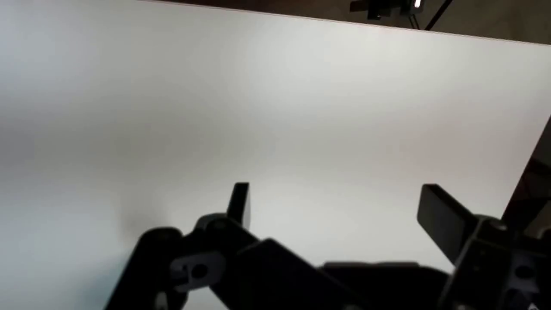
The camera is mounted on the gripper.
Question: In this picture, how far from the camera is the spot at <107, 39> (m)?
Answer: about 0.454 meters

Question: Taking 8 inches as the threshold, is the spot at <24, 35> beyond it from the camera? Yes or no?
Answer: yes

